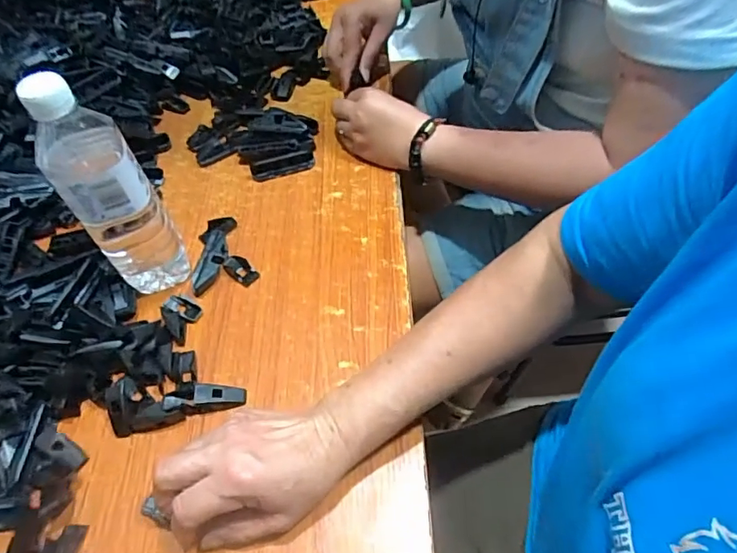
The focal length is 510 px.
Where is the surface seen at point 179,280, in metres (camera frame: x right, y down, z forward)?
(-0.191, 0.004, 0.528)

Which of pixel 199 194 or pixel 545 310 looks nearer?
pixel 545 310

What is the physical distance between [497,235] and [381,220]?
0.523 feet

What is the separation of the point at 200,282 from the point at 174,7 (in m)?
0.563

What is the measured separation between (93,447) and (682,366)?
16.93 inches

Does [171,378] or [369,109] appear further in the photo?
[369,109]

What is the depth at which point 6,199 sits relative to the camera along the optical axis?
21.77 inches

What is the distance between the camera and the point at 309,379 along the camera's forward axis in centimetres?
44.7

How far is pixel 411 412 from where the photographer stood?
0.372m

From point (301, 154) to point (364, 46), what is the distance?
0.188 metres

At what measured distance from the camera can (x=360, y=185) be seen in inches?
23.29

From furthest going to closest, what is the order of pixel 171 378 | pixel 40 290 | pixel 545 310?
pixel 40 290
pixel 171 378
pixel 545 310

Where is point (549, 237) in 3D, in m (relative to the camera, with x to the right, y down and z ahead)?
(0.129, -0.028, 0.364)

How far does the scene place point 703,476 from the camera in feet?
0.684

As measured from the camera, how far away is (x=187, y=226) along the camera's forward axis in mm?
573

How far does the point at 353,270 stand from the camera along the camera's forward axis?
51.6 cm

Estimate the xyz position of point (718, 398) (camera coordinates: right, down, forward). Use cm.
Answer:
(14.6, 5.1, 20.8)

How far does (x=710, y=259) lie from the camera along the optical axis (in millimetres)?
229

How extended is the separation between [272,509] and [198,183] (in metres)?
0.405

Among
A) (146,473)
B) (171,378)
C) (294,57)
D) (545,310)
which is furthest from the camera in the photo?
(294,57)

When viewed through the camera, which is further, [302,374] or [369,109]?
[369,109]

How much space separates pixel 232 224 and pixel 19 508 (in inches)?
12.15

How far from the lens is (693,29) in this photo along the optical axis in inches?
13.76
